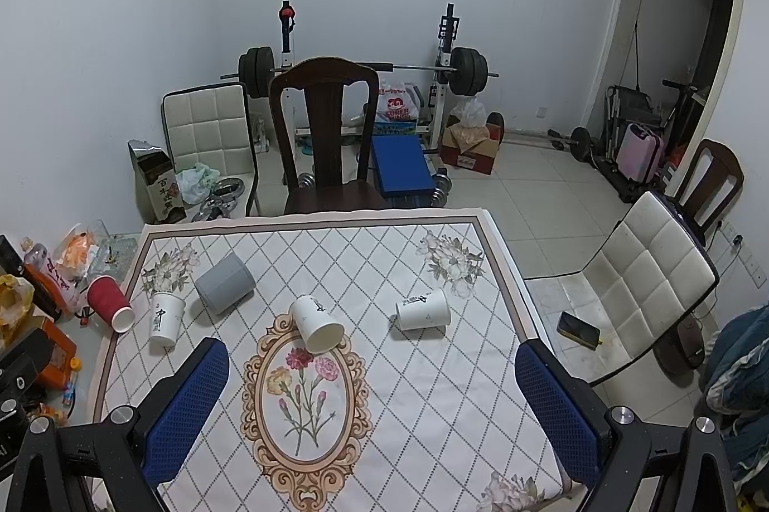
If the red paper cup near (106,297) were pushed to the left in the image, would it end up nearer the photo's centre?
No
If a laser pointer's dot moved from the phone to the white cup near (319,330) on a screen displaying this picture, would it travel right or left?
Left
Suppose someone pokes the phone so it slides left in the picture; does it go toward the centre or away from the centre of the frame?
Toward the centre
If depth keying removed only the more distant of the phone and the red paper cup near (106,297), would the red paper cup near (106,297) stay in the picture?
Yes
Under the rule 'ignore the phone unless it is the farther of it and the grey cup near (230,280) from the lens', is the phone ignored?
No
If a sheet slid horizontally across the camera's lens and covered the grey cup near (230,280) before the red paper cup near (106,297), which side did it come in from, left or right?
Right
